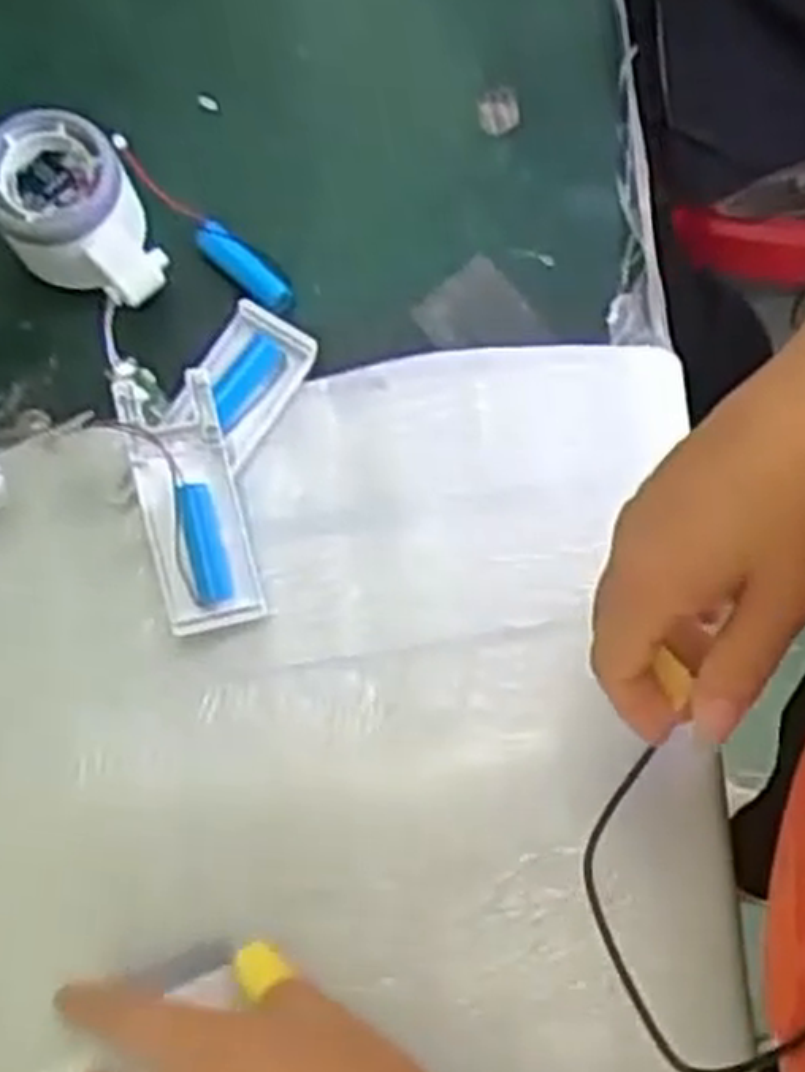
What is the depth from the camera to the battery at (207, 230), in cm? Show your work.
Edge pixels: (113, 145), (294, 307)
Real size parallel to the image plane ≈ 10.8 cm
Size in pixels = √((294 − 113)² + (307 − 145)²) = 243 px
Focal length ≈ 1250 px
Distance from the camera = focal length × real size ÷ size in pixels = 1250 × 10.8 ÷ 243 = 55.6 cm
